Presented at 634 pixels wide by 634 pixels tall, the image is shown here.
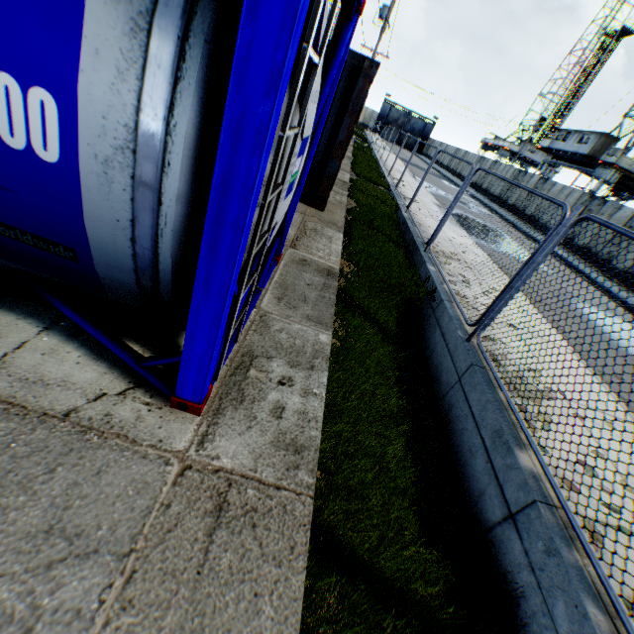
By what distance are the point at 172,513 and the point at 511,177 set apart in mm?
38136

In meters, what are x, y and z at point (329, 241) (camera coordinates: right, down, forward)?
(0.24, -1.49, 6.25)

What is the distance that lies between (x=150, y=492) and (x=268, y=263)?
2.62 meters

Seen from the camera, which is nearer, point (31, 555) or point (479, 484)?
point (31, 555)

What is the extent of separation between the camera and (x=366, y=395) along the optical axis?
406 centimetres

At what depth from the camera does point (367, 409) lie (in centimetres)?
395

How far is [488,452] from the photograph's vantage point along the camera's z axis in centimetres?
360

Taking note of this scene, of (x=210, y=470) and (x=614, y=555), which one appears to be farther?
(x=614, y=555)

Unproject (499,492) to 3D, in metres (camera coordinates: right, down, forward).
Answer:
(1.89, 1.82, 3.27)

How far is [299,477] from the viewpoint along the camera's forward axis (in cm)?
225

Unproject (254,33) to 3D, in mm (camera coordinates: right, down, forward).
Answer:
(-227, -1024, 1144)

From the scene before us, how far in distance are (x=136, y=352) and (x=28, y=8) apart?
188 cm

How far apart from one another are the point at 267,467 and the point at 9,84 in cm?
243

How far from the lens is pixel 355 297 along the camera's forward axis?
5.58 m

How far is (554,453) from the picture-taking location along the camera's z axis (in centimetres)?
353

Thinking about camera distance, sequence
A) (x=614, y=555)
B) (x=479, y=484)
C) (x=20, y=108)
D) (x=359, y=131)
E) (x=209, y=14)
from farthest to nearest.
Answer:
(x=359, y=131), (x=479, y=484), (x=614, y=555), (x=20, y=108), (x=209, y=14)

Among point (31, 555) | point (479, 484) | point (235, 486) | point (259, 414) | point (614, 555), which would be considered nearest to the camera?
point (31, 555)

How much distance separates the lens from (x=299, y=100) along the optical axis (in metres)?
2.00

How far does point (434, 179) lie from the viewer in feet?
99.3

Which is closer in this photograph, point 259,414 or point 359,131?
point 259,414

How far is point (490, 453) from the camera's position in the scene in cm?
357

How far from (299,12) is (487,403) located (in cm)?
411

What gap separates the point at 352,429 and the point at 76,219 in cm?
303
